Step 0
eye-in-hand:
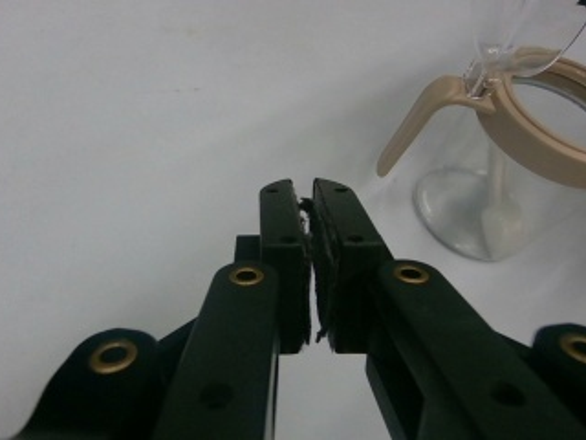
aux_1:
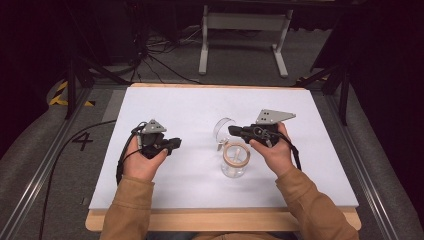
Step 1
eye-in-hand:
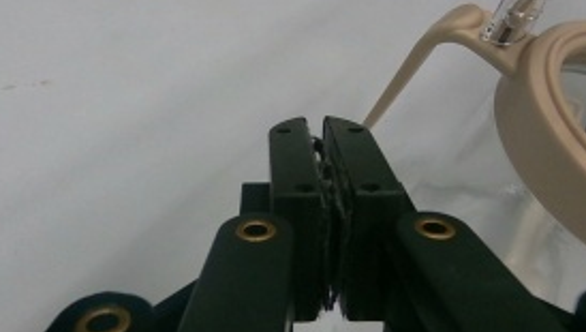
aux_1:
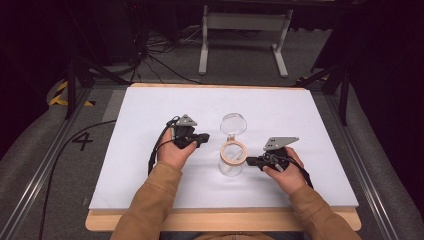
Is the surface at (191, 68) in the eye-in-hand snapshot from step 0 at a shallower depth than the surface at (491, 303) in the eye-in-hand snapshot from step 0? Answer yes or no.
No

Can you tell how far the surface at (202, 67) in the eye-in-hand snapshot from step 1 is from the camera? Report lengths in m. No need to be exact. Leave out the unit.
0.22

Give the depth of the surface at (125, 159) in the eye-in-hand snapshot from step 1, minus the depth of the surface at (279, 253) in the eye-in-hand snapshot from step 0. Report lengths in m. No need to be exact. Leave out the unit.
0.10

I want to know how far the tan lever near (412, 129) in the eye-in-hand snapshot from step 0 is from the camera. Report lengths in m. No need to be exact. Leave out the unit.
0.21

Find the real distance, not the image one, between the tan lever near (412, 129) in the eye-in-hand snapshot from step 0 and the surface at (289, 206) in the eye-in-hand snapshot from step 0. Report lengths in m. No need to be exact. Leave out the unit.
0.14

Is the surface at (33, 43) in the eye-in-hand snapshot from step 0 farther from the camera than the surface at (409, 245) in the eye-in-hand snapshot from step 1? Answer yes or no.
Yes

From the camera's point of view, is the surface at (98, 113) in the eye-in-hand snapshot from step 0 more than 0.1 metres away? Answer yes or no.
Yes

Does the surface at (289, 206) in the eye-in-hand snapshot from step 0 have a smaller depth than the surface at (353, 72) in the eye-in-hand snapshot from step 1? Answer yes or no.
Yes

